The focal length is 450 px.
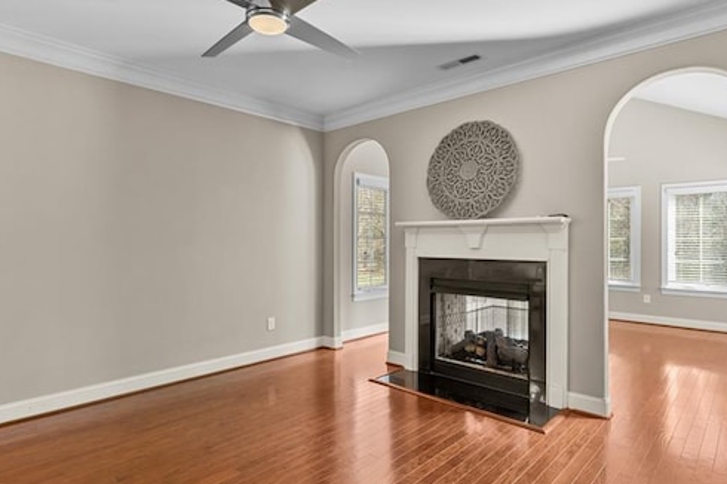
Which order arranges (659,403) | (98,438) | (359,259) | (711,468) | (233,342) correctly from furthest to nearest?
(359,259)
(233,342)
(659,403)
(98,438)
(711,468)

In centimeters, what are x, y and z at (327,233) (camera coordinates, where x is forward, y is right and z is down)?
(540, -44, -10)

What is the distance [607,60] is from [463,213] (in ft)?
5.23

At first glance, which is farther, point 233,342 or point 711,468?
point 233,342

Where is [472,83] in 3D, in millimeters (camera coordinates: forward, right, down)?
(4017, 983, -1425)

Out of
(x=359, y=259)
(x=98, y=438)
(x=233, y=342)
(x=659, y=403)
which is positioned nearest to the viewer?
(x=98, y=438)

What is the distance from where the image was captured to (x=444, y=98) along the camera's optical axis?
4.24 metres

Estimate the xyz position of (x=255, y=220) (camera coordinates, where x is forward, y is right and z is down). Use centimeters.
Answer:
(474, -113, -23)

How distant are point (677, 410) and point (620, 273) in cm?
429

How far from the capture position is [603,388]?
3.27 metres

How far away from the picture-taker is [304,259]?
17.1ft

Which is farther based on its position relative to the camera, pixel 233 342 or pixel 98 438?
pixel 233 342

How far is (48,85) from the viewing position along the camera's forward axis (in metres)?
3.40

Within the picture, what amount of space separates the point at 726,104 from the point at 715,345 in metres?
2.96

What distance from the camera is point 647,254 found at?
6.91m

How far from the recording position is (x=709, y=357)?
4938 millimetres

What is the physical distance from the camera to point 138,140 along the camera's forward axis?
3888mm

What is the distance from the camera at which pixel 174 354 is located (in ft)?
13.5

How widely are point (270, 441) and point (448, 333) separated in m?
2.04

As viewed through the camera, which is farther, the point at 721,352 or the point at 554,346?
the point at 721,352

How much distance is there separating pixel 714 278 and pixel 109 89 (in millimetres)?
7778

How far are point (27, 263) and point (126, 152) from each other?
3.75ft

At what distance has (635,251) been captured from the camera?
701cm
